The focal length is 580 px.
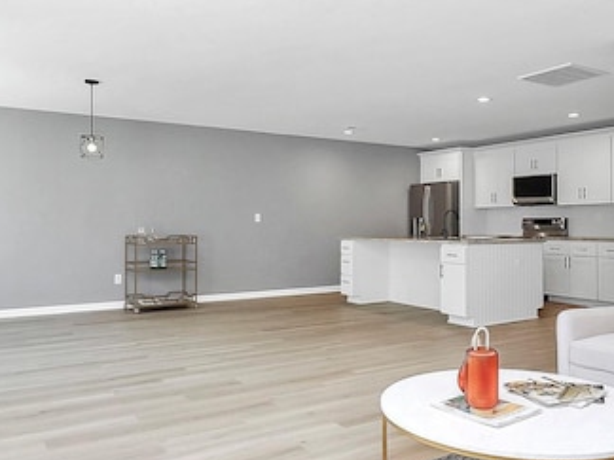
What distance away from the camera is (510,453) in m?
1.57

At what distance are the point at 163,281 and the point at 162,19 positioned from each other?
14.6 feet

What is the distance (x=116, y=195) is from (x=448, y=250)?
4.10 m

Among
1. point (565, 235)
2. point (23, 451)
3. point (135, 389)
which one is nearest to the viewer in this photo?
point (23, 451)

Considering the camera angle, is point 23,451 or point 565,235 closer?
point 23,451

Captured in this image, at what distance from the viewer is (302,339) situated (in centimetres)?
535

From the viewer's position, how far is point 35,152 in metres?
6.87

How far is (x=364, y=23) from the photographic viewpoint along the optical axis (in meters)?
3.74

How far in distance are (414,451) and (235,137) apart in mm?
6033

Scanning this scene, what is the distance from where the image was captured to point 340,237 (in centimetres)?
894

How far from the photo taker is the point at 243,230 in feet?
26.8

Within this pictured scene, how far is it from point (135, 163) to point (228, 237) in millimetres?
1544

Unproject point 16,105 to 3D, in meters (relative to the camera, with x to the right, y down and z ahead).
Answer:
(-3.14, -1.37, 6.60)

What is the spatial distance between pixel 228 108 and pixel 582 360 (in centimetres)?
478

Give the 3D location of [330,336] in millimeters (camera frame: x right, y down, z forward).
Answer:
(242, 1006, 5495)

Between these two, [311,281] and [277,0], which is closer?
[277,0]

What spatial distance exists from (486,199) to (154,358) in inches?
230

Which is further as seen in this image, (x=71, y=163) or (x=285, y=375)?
(x=71, y=163)

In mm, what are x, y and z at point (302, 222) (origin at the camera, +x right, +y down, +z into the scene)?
(-43, -113, 8630)

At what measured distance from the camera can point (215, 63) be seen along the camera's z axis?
4749 mm

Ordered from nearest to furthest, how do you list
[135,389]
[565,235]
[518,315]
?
[135,389] → [518,315] → [565,235]

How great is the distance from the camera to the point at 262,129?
802cm

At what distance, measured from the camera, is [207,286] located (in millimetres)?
7895
